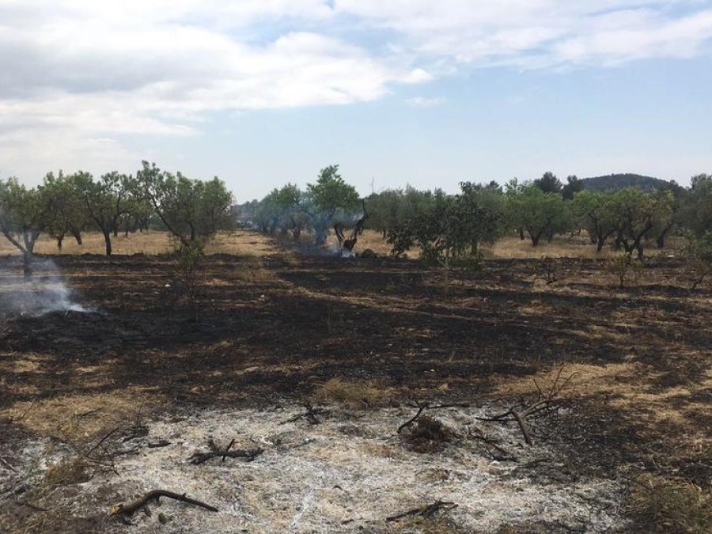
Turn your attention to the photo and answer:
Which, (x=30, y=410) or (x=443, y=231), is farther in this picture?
(x=443, y=231)

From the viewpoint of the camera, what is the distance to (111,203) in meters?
43.1

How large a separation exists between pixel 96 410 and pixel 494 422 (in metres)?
7.10

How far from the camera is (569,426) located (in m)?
9.94

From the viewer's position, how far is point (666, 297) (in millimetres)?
23311

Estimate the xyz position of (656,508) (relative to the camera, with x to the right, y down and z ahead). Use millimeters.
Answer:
(3674, 2957, 7137)

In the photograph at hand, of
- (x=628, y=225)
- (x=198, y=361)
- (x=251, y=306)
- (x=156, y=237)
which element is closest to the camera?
(x=198, y=361)

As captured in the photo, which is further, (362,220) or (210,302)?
(362,220)

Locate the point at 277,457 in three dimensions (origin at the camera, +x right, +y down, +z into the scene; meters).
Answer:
(-1.18, 2.85, 8.54)

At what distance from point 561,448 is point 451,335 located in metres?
7.72

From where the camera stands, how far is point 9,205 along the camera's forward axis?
84.7 ft

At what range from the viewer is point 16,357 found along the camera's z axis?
1354 cm

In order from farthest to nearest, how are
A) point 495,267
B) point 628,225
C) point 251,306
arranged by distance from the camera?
point 628,225 > point 495,267 > point 251,306

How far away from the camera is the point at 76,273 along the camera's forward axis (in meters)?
28.6

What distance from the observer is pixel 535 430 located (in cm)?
977

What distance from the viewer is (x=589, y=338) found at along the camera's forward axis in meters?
16.4

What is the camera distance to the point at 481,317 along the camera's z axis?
19.4 m

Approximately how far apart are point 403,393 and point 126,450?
531 centimetres

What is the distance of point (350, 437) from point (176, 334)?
901 cm

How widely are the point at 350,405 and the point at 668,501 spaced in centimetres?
536

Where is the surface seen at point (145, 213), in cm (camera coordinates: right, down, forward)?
(-2098, -526, 5646)

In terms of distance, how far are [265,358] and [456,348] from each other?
499cm

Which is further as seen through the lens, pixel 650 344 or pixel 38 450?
pixel 650 344
